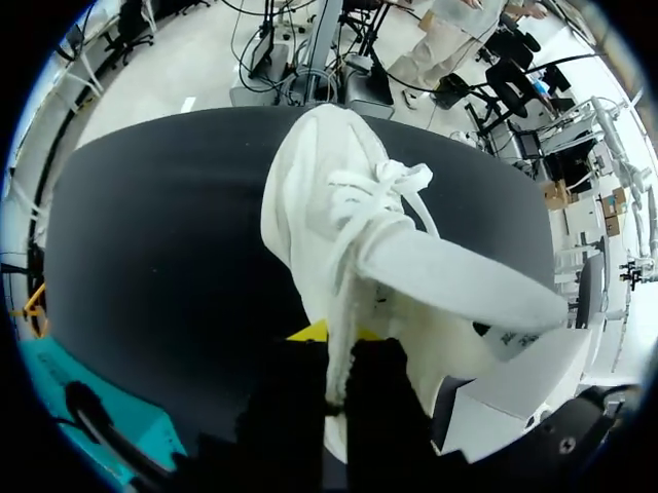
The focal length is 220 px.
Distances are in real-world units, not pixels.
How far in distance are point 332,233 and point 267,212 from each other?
0.062 meters

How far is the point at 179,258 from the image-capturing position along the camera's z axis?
0.626 ft

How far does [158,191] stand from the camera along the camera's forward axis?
0.644 ft

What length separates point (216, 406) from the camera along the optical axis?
0.555ft

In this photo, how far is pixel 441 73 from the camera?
0.915 m

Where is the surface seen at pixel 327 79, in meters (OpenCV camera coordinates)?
(-0.030, -0.763, 0.812)

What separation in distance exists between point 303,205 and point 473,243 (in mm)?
268

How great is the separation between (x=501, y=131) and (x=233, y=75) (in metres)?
2.077

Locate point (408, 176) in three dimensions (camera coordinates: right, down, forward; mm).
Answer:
(41, -36, 111)

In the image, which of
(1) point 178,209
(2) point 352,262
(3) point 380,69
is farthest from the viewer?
(3) point 380,69

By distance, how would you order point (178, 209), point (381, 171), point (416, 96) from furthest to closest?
1. point (416, 96)
2. point (178, 209)
3. point (381, 171)

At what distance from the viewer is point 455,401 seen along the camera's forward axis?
0.219 meters

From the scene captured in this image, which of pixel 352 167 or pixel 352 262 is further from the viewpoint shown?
pixel 352 167

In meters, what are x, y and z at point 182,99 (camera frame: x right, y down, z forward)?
(-1.021, -0.961, 0.947)

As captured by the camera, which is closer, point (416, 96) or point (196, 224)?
point (196, 224)

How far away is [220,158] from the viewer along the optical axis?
8.61 inches

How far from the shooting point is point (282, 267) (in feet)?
0.694

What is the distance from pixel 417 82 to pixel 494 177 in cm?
125.7

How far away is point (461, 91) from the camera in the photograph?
1.119 metres

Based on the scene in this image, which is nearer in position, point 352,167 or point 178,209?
point 352,167

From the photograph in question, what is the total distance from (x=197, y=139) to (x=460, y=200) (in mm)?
373

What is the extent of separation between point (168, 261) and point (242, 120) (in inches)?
7.72

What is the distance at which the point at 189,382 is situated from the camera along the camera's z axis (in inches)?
6.60
